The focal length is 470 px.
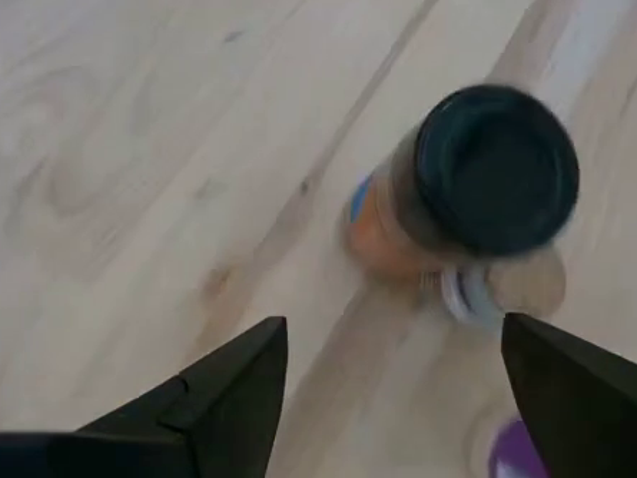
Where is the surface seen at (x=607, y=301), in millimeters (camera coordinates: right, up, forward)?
(147, -32, 224)

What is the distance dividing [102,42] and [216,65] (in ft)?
0.159

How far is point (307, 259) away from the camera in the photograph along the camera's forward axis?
208 mm

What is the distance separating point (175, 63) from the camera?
0.210m

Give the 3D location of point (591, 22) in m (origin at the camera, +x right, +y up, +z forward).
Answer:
(0.148, 0.118, 0.242)

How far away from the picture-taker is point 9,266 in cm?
19.2

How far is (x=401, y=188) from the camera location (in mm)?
119

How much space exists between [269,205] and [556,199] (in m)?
0.128

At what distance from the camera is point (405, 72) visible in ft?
0.737

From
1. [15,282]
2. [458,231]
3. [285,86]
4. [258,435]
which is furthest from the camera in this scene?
[285,86]

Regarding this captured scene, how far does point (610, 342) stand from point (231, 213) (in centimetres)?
19.6

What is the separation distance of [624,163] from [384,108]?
134 mm

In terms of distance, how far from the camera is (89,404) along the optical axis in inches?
7.47

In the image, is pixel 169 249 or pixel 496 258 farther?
pixel 169 249

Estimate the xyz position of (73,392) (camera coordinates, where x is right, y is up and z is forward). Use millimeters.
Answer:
(-98, -62, 189)

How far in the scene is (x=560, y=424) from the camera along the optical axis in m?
0.078

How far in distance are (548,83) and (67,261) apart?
24.3 cm

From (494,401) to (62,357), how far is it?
189mm

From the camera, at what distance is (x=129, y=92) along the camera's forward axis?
20.6 cm

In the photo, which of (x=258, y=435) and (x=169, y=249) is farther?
(x=169, y=249)

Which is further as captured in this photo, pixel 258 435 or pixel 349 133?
pixel 349 133

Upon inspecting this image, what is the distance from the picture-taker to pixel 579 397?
7.2 cm

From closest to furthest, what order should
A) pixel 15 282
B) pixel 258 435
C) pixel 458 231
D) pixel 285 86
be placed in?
1. pixel 258 435
2. pixel 458 231
3. pixel 15 282
4. pixel 285 86
